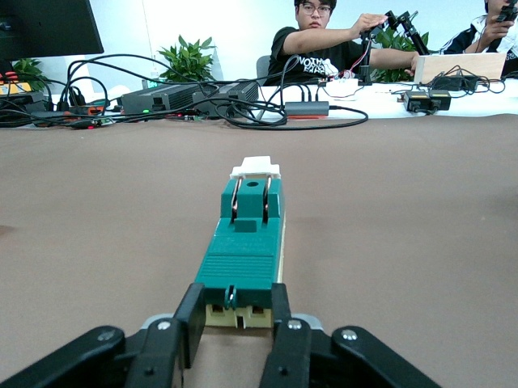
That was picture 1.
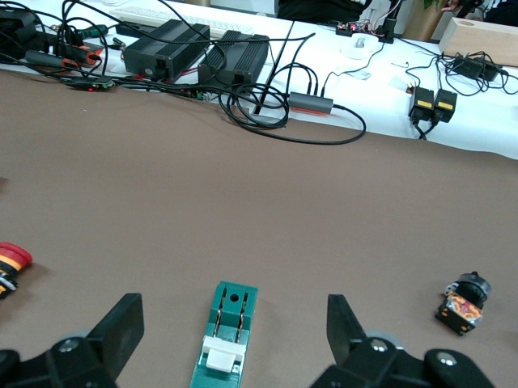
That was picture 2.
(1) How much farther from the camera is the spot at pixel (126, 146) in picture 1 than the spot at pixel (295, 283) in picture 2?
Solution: 13.9 cm
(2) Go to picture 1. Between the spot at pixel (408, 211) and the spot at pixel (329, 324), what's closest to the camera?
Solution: the spot at pixel (329, 324)
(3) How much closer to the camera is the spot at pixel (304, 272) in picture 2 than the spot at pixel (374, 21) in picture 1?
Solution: 80.1 cm
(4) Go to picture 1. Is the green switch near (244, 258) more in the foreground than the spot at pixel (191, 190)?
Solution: yes
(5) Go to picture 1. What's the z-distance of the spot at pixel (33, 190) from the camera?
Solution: approx. 36.7 cm
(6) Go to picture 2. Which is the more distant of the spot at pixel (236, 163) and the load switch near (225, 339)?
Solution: the spot at pixel (236, 163)
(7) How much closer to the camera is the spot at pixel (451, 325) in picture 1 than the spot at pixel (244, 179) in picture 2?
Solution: 33.5 cm
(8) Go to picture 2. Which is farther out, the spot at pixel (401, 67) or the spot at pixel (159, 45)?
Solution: the spot at pixel (401, 67)
